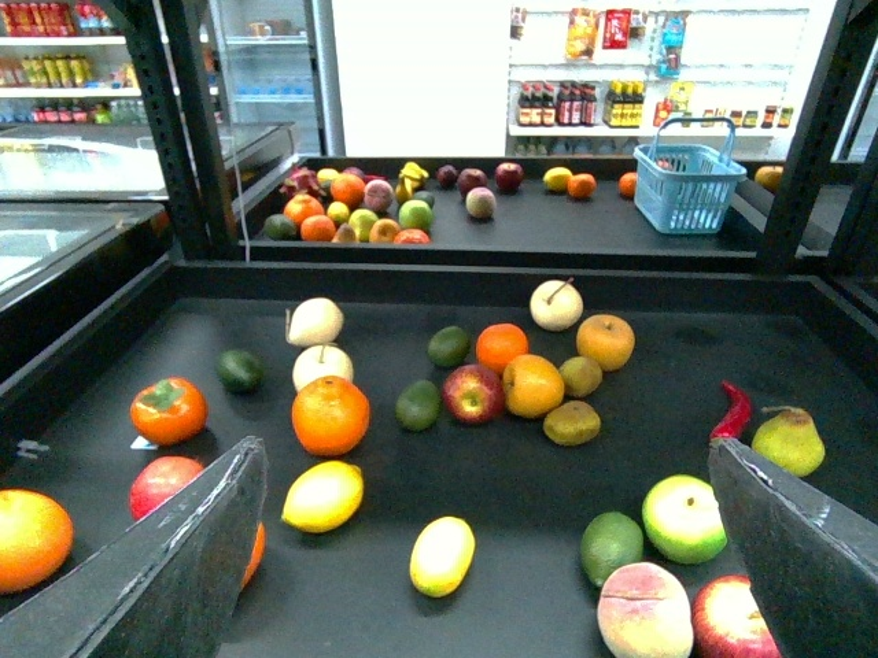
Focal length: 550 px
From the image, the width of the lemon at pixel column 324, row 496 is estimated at 7.5 cm.
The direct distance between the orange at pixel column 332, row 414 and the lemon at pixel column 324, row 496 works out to 11.3 cm.
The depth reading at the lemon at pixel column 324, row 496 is 57.6 cm.
